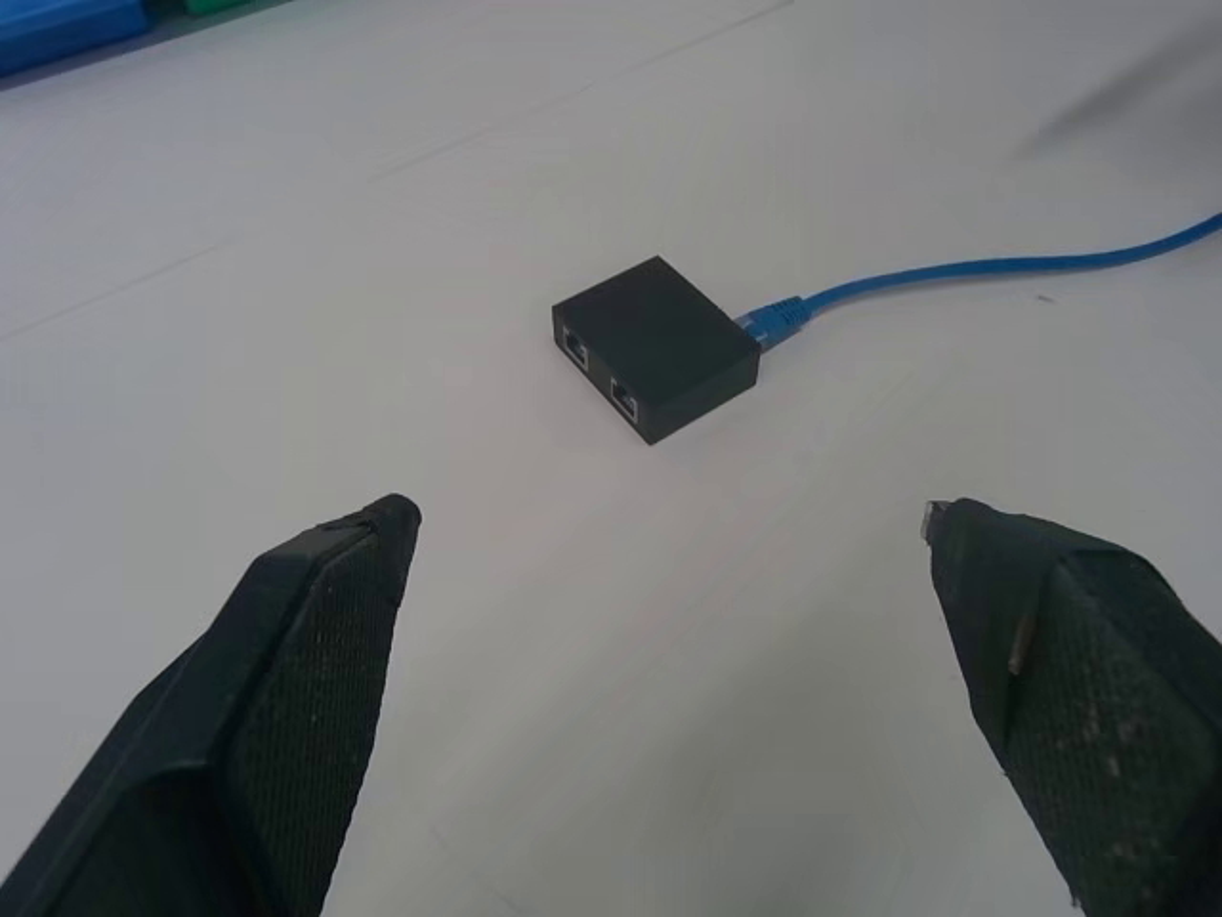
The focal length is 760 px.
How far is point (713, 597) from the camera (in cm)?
20.9
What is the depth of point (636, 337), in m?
0.24
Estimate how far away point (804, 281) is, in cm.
28.7
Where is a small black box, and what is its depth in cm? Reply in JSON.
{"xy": [663, 354], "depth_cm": 23.8}
